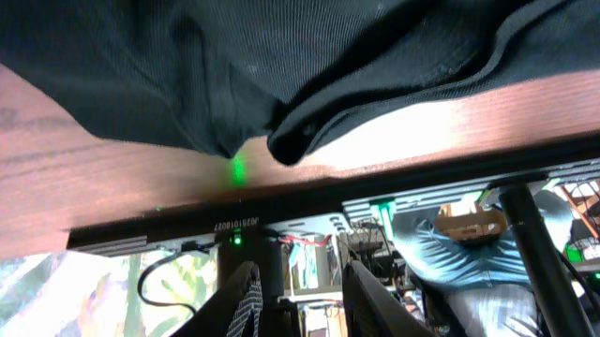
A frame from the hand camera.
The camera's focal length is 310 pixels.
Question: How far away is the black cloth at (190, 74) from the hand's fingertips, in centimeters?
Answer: 8.1

